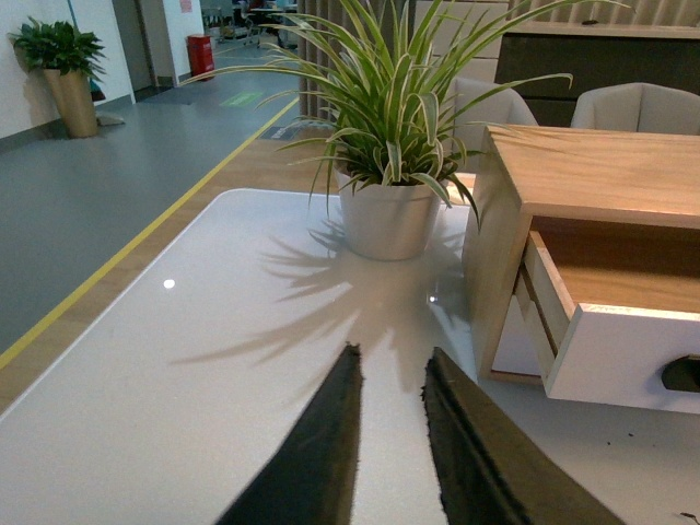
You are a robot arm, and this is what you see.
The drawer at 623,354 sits 24.5 centimetres from the gripper's fingertips.
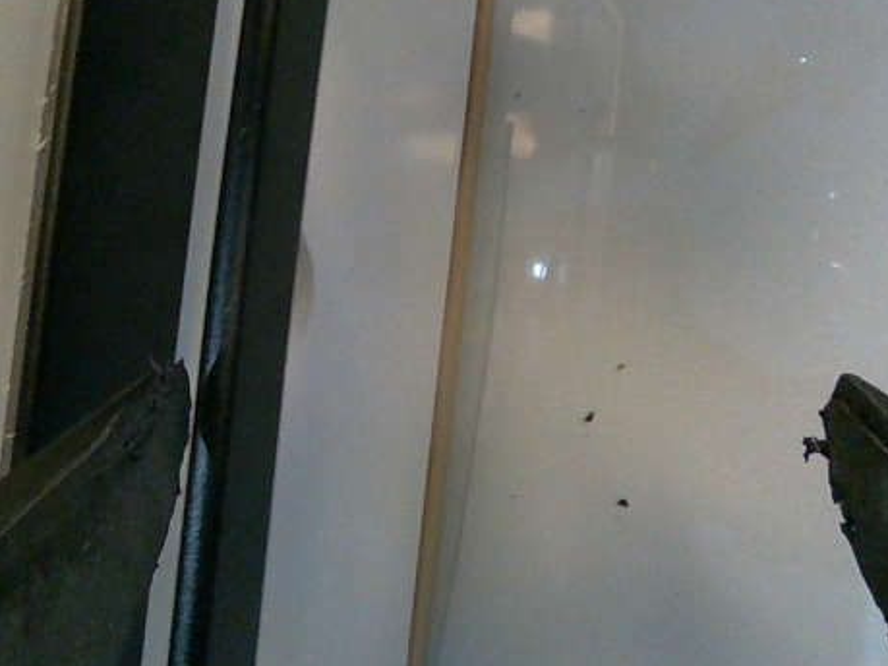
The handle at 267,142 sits 4.7 centimetres from the gripper's fingertips.
